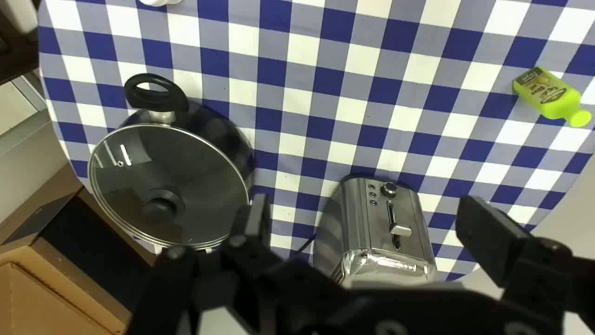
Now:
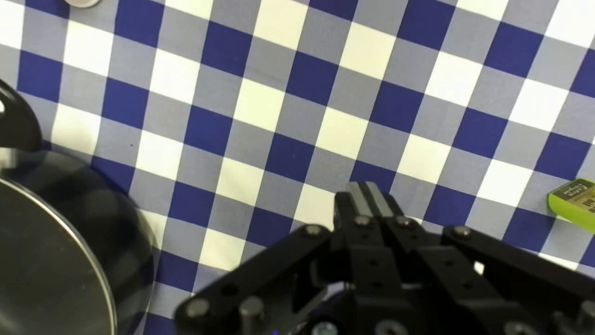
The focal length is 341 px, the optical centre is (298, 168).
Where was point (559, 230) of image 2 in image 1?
[521, 103]
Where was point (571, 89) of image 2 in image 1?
[533, 2]
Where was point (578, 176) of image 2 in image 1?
[536, 64]
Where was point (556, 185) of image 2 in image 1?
[519, 73]
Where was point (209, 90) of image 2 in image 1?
[268, 45]
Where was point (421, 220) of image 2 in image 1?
[421, 109]
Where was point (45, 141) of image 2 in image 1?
hidden
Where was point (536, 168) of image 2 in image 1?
[504, 63]
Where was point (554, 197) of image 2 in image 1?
[516, 83]
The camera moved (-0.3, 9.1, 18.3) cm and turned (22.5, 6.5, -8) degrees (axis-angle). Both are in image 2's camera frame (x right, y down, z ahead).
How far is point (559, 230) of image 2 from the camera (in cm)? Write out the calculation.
Match in image 1: (521, 103)
Lens distortion: small
With the camera's turn undone = (521, 103) rotated by (-22.5, -6.5, 8) degrees = (470, 266)
Parallax in x = 470 − 559 = -89 px
Pixels from centre = 470 − 298 = 172 px
Depth = (focal length × move right − pixels from centre × move ahead) / parallax = (341 × (-0.3) − 172 × 18.3) / (-89) = (-102.3 − 3147.6) / (-89) = -3249.9 / (-89) = 36.5 cm
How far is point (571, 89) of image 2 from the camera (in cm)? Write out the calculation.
Match in image 1: (533, 2)
Lens distortion: small
With the camera's turn undone = (533, 2) rotated by (-22.5, -6.5, 8) degrees = (473, 179)
Parallax in x = 473 − 571 = -98 px
Pixels from centre = 473 − 298 = 175 px
Depth = (focal length × move right − pixels from centre × move ahead) / parallax = (341 × (-0.3) − 175 × 18.3) / (-98) = (-102.3 − 3202.5) / (-98) = -3304.8 / (-98) = 33.7 cm
